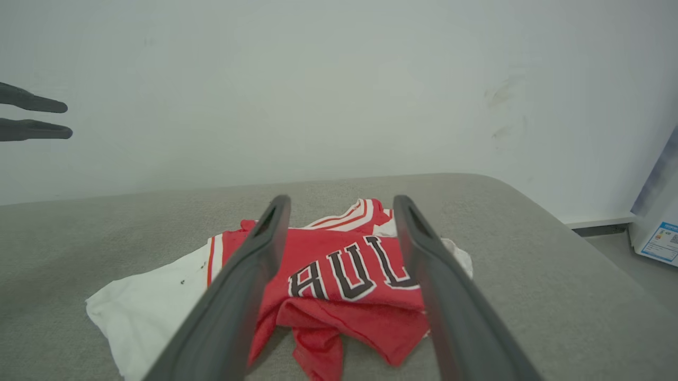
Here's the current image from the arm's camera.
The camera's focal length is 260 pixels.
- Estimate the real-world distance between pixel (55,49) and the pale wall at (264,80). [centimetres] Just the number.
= 41.5
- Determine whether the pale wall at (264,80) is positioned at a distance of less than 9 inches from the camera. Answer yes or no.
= No.
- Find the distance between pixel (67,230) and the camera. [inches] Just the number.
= 13.8
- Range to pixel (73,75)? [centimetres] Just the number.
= 49.9
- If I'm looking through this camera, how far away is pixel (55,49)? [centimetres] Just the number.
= 47.6
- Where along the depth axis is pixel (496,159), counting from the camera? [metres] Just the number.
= 0.654
